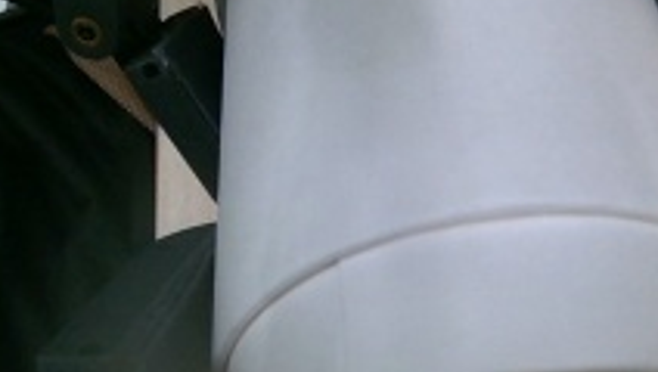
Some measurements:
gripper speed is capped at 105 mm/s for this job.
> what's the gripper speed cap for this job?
it's capped at 105 mm/s.
> The point at (479, 237) and the surface at (38, 97): which of them is farther from the lens?
The surface at (38, 97)
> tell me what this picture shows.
it's a close-up of a smooth whitish object with a curved edge filling most of the view, with dark parts and a small patch of tan on the left.
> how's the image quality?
it's soft and a bit blurry, with the left side quite dark.
> What's the length of the vector from the point at (479, 237) to the surface at (228, 227)?
2.9 cm
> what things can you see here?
a big pale, curved object with a rim-like line across it, some dark gripper-like parts, and a bit of light tan surface behind them.
